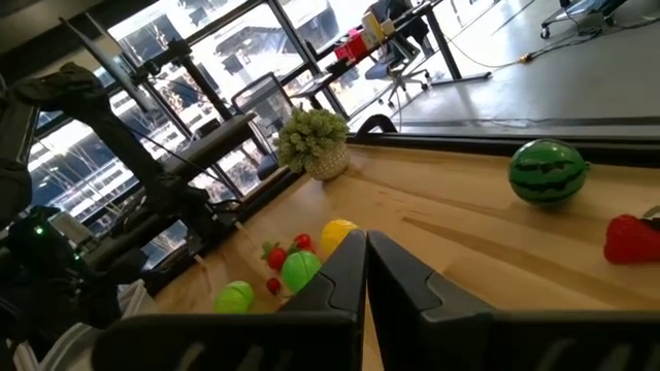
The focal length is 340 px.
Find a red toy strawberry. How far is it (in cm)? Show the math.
Location: (633, 233)
Edge pixels: (632, 215), (632, 263)
Size in pixels = 263 − 215 = 48 px
Real size ≈ 3.3 cm
Depth = focal length × real size ÷ size in pixels = 340 × 3.3 ÷ 48 = 23.4 cm
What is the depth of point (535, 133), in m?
0.394
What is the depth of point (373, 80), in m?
3.719
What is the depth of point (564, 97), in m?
2.199
